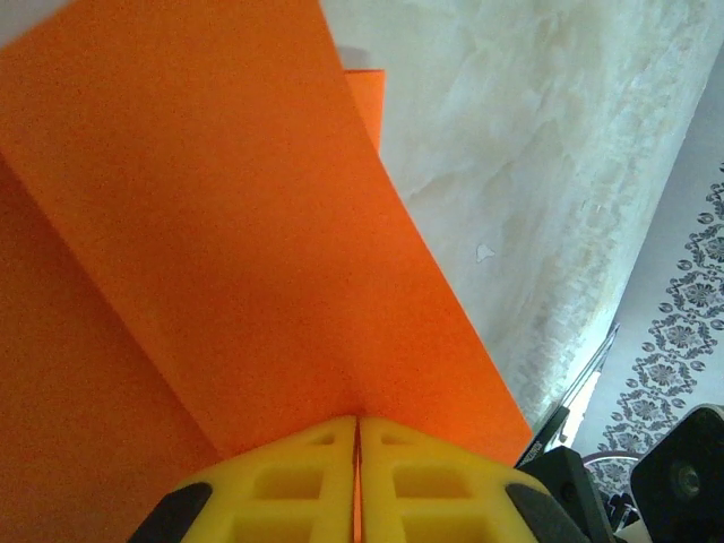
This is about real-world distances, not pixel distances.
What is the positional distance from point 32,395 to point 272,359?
35mm

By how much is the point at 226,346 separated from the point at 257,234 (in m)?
0.019

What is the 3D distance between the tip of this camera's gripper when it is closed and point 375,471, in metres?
0.026

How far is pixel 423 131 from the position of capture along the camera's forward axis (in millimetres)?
100

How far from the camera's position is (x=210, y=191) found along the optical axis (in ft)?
0.209

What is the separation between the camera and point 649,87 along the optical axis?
0.255m

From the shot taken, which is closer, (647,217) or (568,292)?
(568,292)

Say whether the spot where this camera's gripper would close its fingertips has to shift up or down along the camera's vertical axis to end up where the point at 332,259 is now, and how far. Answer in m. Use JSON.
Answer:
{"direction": "up", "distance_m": 0.037}

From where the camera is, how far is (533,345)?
25.9cm

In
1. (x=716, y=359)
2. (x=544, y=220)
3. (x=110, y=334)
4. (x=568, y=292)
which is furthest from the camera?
(x=716, y=359)

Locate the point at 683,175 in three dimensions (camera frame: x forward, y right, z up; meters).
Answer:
(0.512, 0.383, 0.116)

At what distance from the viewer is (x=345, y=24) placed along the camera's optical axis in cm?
7.2

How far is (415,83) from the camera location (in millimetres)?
92

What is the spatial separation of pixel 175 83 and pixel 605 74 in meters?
0.191

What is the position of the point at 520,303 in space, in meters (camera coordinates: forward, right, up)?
(0.209, 0.078, -0.013)

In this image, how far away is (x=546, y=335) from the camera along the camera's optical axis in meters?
0.277

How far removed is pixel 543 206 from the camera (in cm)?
18.4

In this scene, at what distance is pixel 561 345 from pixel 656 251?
32.4 centimetres

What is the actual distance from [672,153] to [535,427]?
0.295 m

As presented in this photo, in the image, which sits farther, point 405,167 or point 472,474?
point 405,167

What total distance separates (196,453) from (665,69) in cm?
33.0

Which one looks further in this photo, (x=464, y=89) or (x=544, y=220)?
(x=544, y=220)

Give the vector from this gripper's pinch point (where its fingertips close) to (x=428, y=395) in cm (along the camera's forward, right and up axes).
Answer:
(0.4, 1.5, 0.8)

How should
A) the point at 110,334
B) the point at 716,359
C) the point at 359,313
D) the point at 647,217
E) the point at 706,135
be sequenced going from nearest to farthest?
the point at 110,334 < the point at 359,313 < the point at 647,217 < the point at 706,135 < the point at 716,359

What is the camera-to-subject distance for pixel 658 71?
0.848ft

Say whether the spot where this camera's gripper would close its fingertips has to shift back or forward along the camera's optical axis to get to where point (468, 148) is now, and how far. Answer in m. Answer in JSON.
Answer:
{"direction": "forward", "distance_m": 0.024}

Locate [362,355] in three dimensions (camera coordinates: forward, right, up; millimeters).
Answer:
(87, 2, -16)
